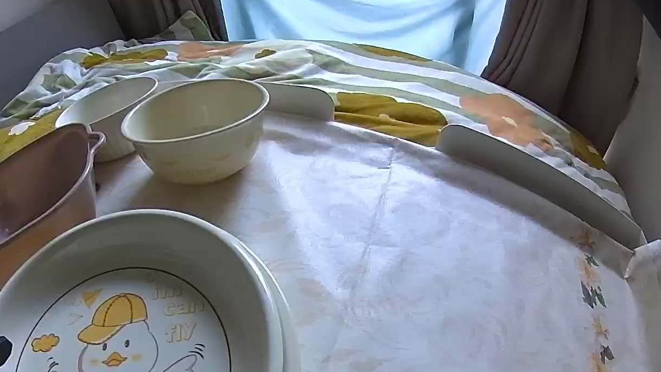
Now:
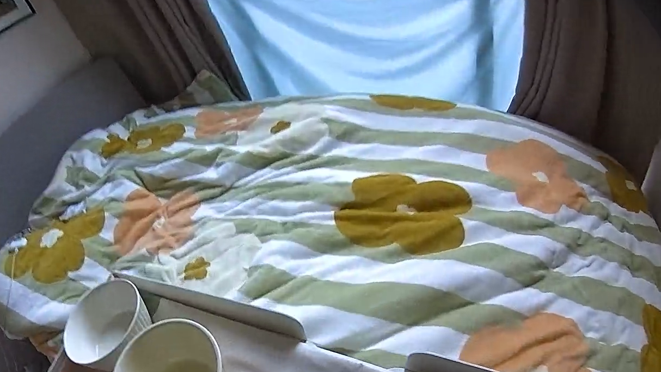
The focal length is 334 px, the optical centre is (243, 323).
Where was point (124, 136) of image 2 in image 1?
[105, 56]
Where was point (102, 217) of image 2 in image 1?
hidden
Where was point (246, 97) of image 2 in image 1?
[225, 40]
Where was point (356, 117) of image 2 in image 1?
[339, 54]
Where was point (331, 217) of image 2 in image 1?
hidden
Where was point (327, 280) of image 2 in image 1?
hidden
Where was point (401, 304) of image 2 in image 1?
hidden
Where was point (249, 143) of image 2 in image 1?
[234, 63]
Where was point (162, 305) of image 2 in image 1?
hidden
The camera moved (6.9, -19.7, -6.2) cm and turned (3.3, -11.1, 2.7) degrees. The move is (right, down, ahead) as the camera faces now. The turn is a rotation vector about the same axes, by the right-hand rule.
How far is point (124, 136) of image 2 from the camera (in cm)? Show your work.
Match in image 1: (105, 56)
Lens distortion: too large to triangulate
Depth ~ 101.4 cm
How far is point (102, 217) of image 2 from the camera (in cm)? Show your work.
Match in image 1: hidden, so can't triangulate
Depth ~ 79.8 cm
